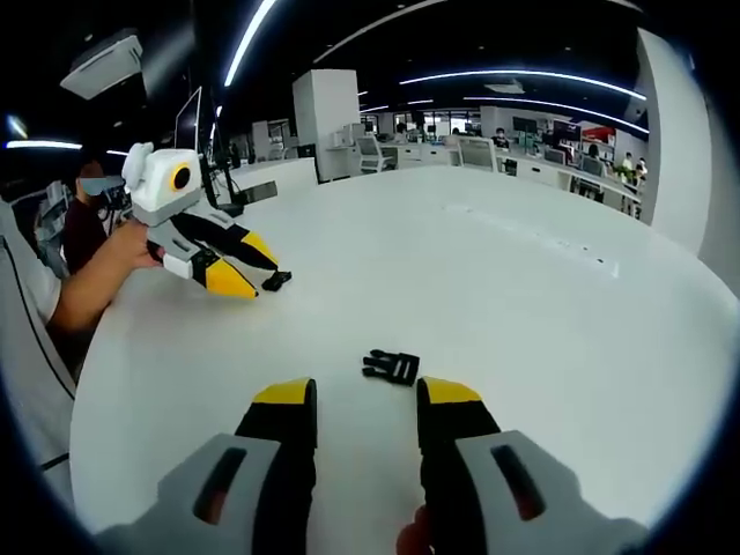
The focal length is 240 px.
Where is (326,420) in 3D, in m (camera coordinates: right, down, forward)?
(-0.022, 0.077, 0.113)

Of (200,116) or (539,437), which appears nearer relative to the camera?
(539,437)

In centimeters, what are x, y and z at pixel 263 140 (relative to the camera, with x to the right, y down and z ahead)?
(-231.8, -297.2, 442.6)

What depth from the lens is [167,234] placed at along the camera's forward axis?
181 mm

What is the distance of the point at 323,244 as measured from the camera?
0.304m

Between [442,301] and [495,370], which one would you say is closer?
[495,370]

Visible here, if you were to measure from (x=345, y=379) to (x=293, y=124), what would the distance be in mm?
5709

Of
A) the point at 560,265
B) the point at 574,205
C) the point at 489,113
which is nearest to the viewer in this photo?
the point at 560,265

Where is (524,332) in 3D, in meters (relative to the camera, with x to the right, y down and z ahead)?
(0.114, 0.041, 0.149)

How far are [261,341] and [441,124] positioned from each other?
5.897 m

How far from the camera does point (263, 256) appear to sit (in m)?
0.233

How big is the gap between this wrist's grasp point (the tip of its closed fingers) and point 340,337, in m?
0.052

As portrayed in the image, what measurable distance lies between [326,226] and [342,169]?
4374 millimetres

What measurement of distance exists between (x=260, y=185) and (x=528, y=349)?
2.043 meters

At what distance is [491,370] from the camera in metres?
0.129

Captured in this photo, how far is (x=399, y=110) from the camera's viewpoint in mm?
4651

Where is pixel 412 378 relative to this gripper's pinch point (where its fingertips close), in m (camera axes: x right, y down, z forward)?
(0.013, 0.003, 0.000)

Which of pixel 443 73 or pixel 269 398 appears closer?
pixel 269 398

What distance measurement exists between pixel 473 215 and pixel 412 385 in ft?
1.033

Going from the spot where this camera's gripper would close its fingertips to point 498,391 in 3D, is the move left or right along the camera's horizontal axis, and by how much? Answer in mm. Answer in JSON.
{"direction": "right", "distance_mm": 64}

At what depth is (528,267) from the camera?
221 millimetres

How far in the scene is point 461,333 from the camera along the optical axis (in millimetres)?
159

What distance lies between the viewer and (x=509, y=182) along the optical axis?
2.055 feet

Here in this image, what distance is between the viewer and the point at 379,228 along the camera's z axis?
0.336m

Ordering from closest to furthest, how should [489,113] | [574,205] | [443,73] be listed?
[574,205] < [443,73] < [489,113]

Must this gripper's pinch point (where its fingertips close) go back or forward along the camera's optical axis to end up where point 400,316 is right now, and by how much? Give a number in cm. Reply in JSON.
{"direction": "forward", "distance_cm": 5.3}

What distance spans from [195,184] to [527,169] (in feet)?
7.422
